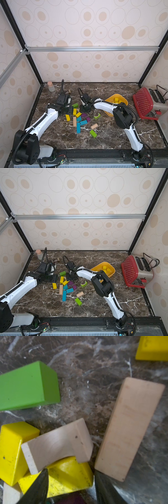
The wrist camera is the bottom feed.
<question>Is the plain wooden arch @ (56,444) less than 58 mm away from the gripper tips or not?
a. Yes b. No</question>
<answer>a</answer>
